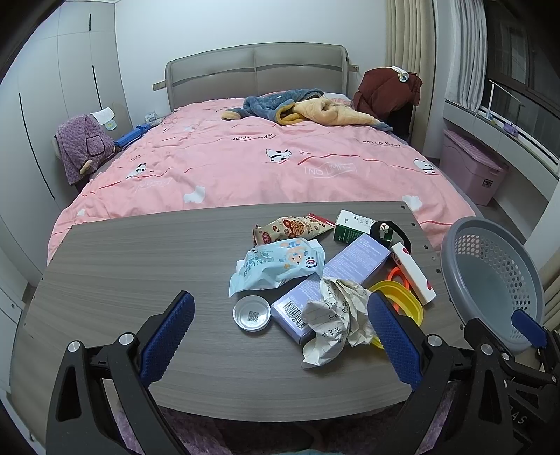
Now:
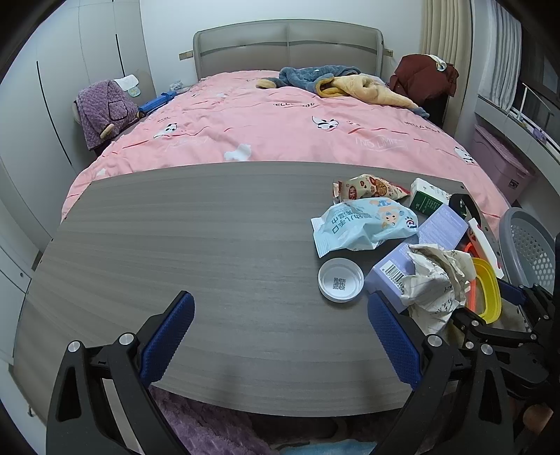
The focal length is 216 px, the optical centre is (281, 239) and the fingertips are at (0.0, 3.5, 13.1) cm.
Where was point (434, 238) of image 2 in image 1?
[342, 271]
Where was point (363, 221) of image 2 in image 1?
[264, 266]
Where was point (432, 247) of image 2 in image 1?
[333, 281]
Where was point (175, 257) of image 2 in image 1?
[136, 296]
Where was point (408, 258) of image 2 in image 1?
[307, 294]
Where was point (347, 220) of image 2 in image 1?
[253, 265]
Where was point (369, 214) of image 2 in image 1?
[273, 257]
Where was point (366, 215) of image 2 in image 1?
[270, 259]
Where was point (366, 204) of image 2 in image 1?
[277, 247]
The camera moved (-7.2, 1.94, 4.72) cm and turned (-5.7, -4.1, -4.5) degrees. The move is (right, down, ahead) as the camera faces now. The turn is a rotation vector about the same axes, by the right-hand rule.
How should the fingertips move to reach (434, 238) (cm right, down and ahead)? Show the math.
Match in image 1: (342, 271)
Lens distortion: too large to triangulate
Depth by eye ≈ 17.3 cm
Right of the camera ≈ 15.1 cm
Down from the camera ≈ -0.1 cm
Offset = (right, down, depth) − fingertips = (15.1, -0.1, 17.3) − (0.0, 3.5, 13.1) = (15.1, -3.6, 4.2) cm
Is that point where the fingertips would close? no
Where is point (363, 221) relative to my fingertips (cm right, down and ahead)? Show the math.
Match in image 1: (264, 266)
Lens distortion: small
Corrected for the turn = (264, 266) rotated by (5.7, 4.1, 4.5) degrees = (278, 244)
Disparity in x = 278 − 363 = -85 px
Pixels from centre = 278 − 281 = -3 px
Depth = (focal length × move right − pixels from centre × move ahead) / disparity = (216 × (-7.2) − (-3) × 4.72) / (-85) = (-1555.2 − (-14.16)) / (-85) = -1541.04 / (-85) = 18.1 cm
Right of the camera ≈ 7.3 cm
Down from the camera ≈ -1.6 cm
Offset = (right, down, depth) − fingertips = (7.3, -1.6, 18.1) − (0.0, 3.5, 13.1) = (7.3, -5.1, 5.0) cm
Is that point where the fingertips would close? no
